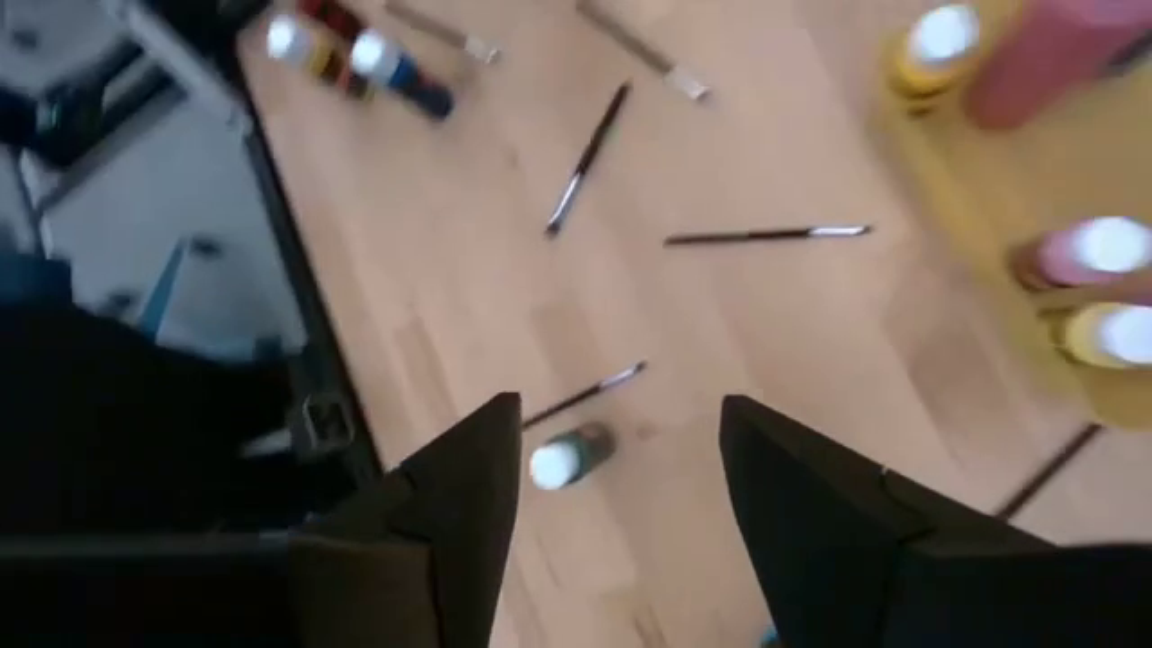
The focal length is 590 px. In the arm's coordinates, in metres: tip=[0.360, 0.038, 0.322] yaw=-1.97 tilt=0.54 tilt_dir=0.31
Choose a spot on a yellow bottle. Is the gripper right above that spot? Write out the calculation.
Yellow bottle: at (1102, 333)
Spot straight below the gripper: (758, 364)
Error right in the picture ≈ 0.166 m
Error up in the picture ≈ 0.020 m
Picture right, in the arm's axes = (cos(yaw), sin(yaw)) = (cos(-1.97), sin(-1.97)) = (-0.389, -0.921)
Picture up, in the arm's axes = (-sin(yaw), cos(yaw)) = (0.921, -0.389)
Move = error right × picture right + error up × picture up = 0.166 × (-0.389, -0.921) + 0.020 × (0.921, -0.389) = (-0.046, -0.161) m
New position = tip + move = (0.360, 0.038) + (-0.046, -0.161) = (0.314, -0.123) m
Distance to move = √((-0.046)² + (-0.161)²) = 0.167 m
Lined up (within 0.02 m)? 0.167 ≥ 0.02, so no
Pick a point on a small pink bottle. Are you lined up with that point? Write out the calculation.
Small pink bottle: at (1086, 254)
Spot straight below the gripper: (758, 364)
Error right in the picture ≈ 0.158 m
Error up in the picture ≈ 0.058 m
Picture right, in the arm's axes = (cos(yaw), sin(yaw)) = (cos(-1.97), sin(-1.97)) = (-0.389, -0.921)
Picture up, in the arm's axes = (-sin(yaw), cos(yaw)) = (0.921, -0.389)
Move = error right × picture right + error up × picture up = 0.158 × (-0.389, -0.921) + 0.058 × (0.921, -0.389) = (-0.008, -0.168) m
New position = tip + move = (0.360, 0.038) + (-0.008, -0.168) = (0.352, -0.130) m
Distance to move = √((-0.008)² + (-0.168)²) = 0.168 m
Lined up (within 0.02 m)? 0.168 ≥ 0.02, so no
